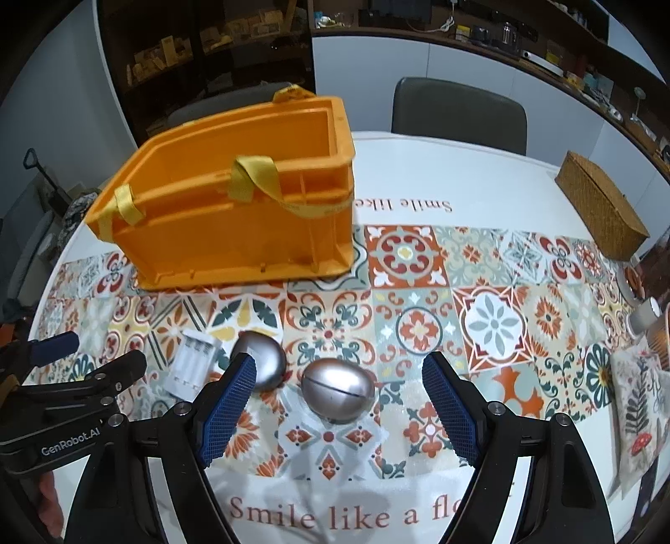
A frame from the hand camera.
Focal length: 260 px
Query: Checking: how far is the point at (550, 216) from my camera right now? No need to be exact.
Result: 35 cm
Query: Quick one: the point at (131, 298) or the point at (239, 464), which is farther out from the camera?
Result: the point at (131, 298)
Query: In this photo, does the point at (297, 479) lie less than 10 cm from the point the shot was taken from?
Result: no
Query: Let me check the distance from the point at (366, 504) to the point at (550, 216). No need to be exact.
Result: 53 cm
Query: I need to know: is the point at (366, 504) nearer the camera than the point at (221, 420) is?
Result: no
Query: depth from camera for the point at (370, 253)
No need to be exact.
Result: 31 cm
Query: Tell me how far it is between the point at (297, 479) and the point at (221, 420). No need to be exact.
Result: 16 cm
